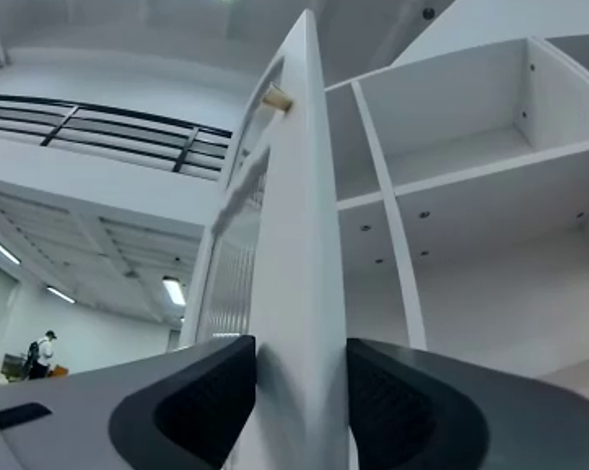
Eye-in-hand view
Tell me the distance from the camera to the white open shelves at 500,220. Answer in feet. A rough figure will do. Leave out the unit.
1
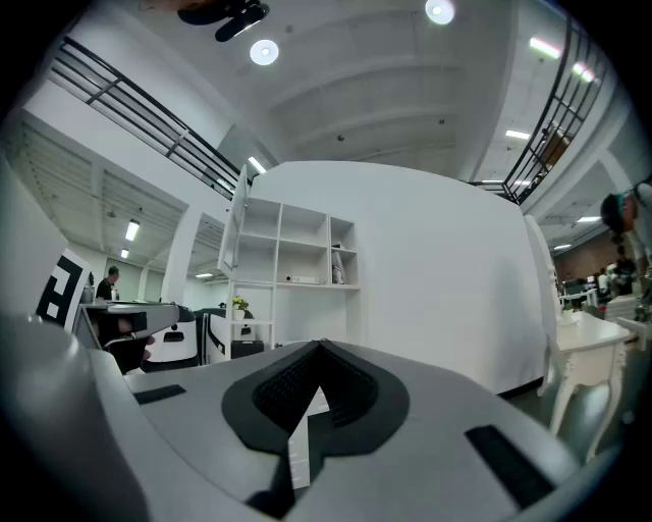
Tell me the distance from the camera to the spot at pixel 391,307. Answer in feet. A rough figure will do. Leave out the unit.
4
